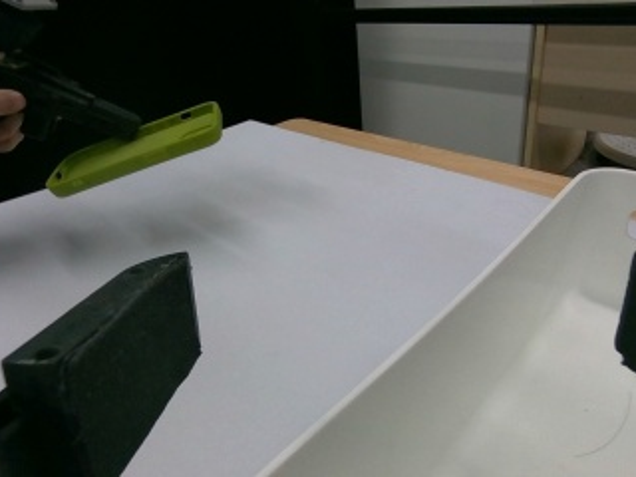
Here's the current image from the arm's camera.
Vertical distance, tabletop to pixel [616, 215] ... 7 centimetres
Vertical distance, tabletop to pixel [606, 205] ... 7 centimetres
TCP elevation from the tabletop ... 14 centimetres
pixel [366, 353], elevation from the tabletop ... 0 centimetres
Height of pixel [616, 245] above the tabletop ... 5 centimetres
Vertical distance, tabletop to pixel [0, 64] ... 17 centimetres
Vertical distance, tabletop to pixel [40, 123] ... 12 centimetres
